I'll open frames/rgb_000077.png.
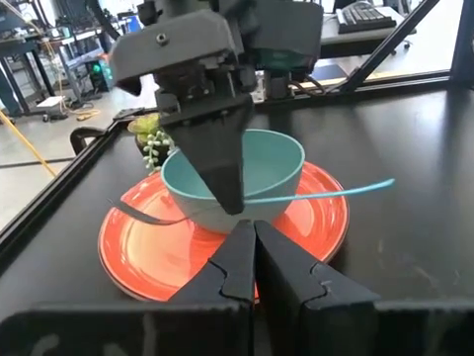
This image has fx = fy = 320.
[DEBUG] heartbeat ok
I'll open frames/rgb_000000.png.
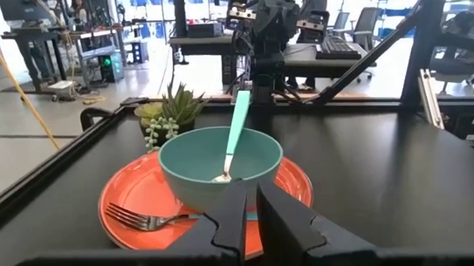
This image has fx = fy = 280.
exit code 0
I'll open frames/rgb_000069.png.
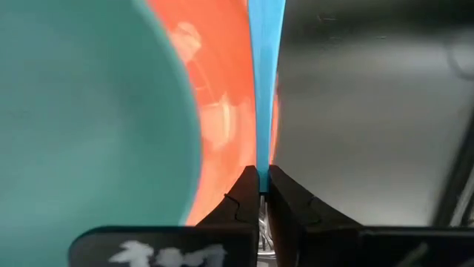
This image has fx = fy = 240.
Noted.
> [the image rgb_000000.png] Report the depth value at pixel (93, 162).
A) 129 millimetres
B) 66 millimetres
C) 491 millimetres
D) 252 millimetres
C) 491 millimetres
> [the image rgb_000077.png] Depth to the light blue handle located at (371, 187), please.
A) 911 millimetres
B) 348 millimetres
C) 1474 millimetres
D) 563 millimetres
B) 348 millimetres
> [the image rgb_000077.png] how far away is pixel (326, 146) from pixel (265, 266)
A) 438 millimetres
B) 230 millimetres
A) 438 millimetres
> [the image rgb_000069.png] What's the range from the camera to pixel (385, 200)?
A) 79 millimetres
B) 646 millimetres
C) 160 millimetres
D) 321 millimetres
D) 321 millimetres
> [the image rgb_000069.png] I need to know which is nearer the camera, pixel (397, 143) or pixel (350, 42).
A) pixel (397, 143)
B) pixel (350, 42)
B) pixel (350, 42)
